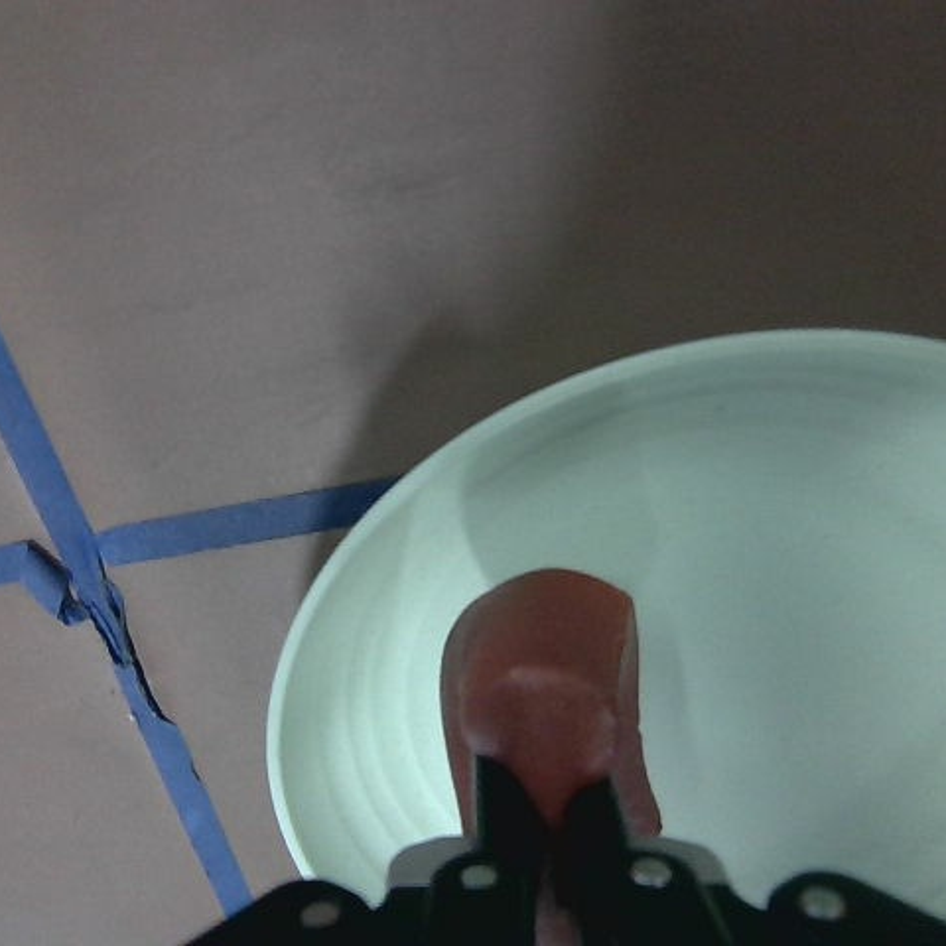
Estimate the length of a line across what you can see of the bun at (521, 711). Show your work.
Real span ≈ 3.3 cm
Endpoints: (444, 721), (638, 697)
Span in pixels = √((638 - 444)² + (721 - 697)²) = 195 px
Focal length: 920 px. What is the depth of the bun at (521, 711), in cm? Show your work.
Depth = focal length · real span / span in pixels = 920 · 3.3 / 195 = 15.6 cm
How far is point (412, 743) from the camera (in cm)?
23.3
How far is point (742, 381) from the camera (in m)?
0.188
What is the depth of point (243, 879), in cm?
27.6
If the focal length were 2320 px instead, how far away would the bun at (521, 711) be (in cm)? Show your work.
Depth = focal length · real span / span in pixels = 2320 · 3.3 / 195 = 39.3 cm
